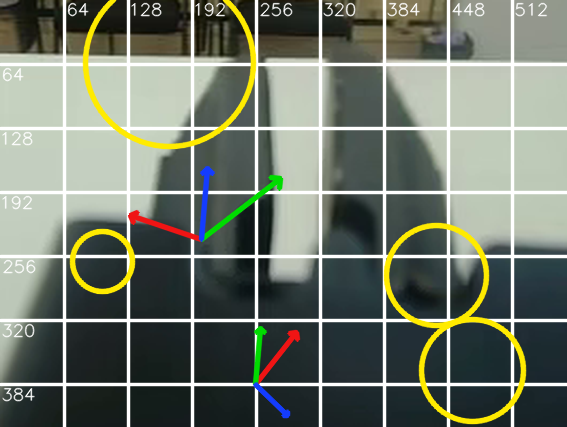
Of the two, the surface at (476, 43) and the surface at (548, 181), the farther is the surface at (476, 43).
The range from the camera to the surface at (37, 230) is 0.346m.
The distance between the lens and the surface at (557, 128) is 0.511m.
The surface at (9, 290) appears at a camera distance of 0.301m.
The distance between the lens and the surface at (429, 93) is 0.576m.
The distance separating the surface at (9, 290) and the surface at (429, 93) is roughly 0.406m.
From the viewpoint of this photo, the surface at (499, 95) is 0.577m away.
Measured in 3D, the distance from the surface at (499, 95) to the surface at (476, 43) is 2.297m.
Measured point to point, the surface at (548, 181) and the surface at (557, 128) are 0.111m apart.
